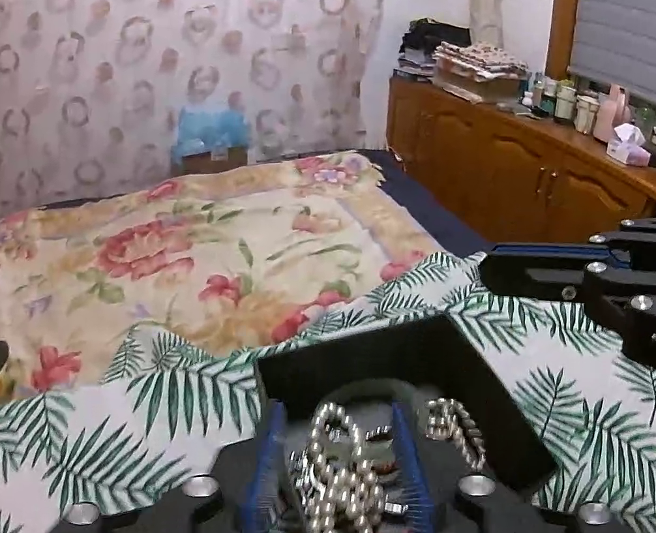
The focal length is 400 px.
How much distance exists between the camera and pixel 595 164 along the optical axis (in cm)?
107.4

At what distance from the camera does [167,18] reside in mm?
1479

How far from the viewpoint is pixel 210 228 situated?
103.6cm

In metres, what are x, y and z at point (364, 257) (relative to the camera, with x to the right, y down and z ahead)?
(0.083, -0.021, 0.923)

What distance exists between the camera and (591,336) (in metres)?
0.314

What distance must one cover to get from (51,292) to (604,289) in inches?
40.45

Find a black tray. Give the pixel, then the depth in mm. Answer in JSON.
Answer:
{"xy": [497, 421], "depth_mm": 206}

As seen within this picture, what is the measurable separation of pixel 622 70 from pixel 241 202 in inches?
64.49

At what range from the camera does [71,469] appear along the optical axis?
0.200 metres

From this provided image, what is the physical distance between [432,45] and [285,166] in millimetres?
1084

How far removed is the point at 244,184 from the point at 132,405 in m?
1.067

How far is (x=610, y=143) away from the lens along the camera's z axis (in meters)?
1.054

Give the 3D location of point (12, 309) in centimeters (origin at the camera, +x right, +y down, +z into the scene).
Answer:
(-72.3, 7.4, 70.7)

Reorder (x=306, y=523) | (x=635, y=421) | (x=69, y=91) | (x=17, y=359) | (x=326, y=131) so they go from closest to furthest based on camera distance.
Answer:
(x=306, y=523)
(x=635, y=421)
(x=17, y=359)
(x=69, y=91)
(x=326, y=131)

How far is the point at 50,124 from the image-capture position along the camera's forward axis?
147.1 cm

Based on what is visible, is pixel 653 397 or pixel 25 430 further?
pixel 653 397

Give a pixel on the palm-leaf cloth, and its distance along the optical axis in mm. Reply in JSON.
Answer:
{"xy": [79, 454], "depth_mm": 210}

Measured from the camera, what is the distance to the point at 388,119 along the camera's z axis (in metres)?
2.176

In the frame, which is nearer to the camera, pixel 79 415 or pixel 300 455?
pixel 300 455
